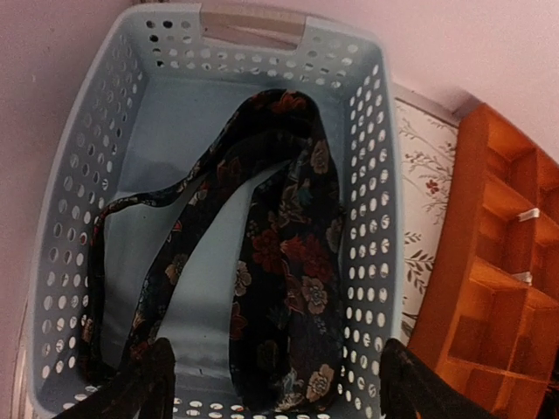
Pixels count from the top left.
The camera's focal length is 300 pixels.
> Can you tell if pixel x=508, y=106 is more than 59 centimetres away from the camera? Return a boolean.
false
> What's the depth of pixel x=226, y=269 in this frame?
0.222 metres or so.
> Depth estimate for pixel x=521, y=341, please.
Maybe 0.229 metres.
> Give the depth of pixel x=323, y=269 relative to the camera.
0.187 metres from the camera.
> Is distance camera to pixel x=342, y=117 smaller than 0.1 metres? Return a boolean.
false
